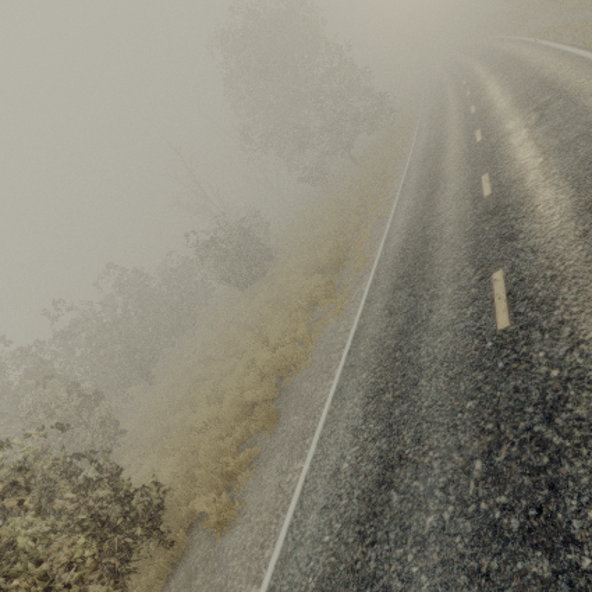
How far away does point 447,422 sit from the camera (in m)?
5.25

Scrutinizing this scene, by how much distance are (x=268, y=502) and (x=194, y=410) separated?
28.8 feet

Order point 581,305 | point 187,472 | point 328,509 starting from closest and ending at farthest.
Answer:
point 581,305
point 328,509
point 187,472

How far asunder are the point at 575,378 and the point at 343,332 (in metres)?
6.70

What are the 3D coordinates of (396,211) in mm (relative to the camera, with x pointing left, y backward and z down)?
(-3530, -15220, -2978)

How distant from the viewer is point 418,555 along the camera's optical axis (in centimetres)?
424

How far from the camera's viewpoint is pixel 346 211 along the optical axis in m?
23.0

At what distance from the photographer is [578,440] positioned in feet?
12.5

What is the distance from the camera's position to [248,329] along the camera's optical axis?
18306mm

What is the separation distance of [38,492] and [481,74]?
26562 mm

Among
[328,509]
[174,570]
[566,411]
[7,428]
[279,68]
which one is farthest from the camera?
[279,68]

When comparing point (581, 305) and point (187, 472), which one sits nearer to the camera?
point (581, 305)

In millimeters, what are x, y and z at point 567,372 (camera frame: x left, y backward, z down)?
(-2794, -4425, 781)

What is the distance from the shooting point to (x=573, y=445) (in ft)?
12.5

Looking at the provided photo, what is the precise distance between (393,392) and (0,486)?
4881 millimetres

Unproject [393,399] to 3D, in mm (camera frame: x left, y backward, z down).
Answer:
(-1457, -6552, 1510)

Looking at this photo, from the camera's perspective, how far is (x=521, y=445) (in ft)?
13.8

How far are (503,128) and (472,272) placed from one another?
7.50 metres

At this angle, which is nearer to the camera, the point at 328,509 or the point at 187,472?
the point at 328,509

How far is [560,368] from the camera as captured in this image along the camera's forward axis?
4.53m

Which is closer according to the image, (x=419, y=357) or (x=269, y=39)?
(x=419, y=357)

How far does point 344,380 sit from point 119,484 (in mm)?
4405

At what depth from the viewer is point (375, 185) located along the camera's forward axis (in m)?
23.4
